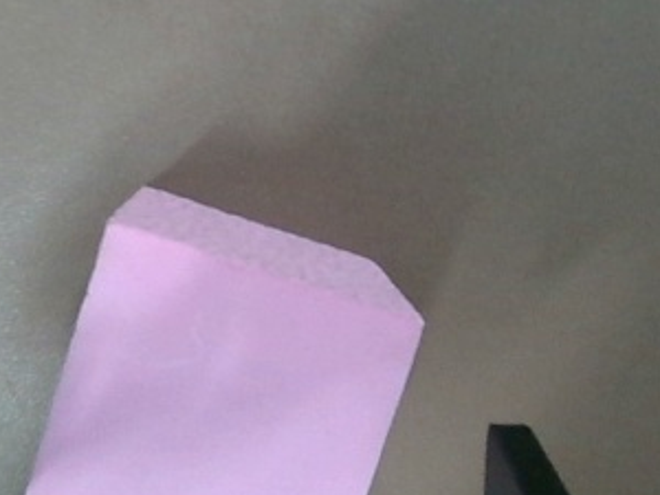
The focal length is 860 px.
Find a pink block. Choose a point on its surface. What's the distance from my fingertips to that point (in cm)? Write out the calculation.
Where the fingertips would meet: at (235, 468), depth ≈ 16.4 cm
Pink block: at (240, 357), depth ≈ 15.0 cm
Ahead = object depth - fingertip depth = 15.0 - 16.4 = -1.4 cm
Right of the fingertips ≈ 0.2 cm
Down from the fingertips ≈ -2.5 cm
Total distance = √(ahead² + right² + down²) = √((-1.4)² + 0.2² + (-2.5)²) = 2.9 cm
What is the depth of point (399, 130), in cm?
21.2
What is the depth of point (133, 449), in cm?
14.9
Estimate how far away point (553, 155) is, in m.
0.215
